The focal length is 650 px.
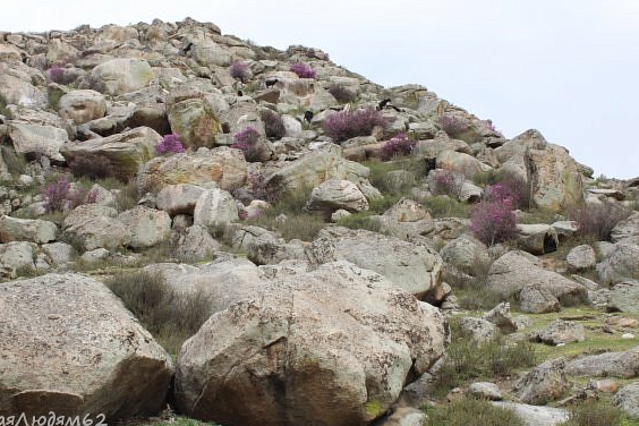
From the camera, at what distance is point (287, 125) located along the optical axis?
2425 cm

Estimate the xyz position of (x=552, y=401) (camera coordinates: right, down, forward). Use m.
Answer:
(2.10, 1.70, 5.96)

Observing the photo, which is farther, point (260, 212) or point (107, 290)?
point (260, 212)

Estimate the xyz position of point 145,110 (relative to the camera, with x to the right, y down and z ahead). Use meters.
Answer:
(-5.67, -3.34, 21.13)

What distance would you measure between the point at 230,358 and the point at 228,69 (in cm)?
3093

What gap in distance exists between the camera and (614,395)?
588 cm

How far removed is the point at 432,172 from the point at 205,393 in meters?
14.4

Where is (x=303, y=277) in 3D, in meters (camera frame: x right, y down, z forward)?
(-0.17, 0.65, 6.69)

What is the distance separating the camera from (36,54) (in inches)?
1278

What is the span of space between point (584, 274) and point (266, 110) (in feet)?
48.4

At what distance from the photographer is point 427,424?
563 centimetres

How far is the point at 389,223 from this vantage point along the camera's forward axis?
1451 centimetres

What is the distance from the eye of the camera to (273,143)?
21968 millimetres

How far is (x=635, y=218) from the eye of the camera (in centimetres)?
1435

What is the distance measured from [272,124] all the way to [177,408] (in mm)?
18524

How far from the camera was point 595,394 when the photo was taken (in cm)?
582

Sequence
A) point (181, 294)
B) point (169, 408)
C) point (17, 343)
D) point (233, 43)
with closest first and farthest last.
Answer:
point (17, 343)
point (169, 408)
point (181, 294)
point (233, 43)

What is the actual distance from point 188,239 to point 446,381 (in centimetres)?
731

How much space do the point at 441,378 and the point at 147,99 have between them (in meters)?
19.6

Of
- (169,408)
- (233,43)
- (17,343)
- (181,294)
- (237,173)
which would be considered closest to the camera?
(17,343)

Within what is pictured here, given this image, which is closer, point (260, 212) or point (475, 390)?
point (475, 390)

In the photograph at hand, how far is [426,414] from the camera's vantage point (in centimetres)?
590

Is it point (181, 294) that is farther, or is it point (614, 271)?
point (614, 271)
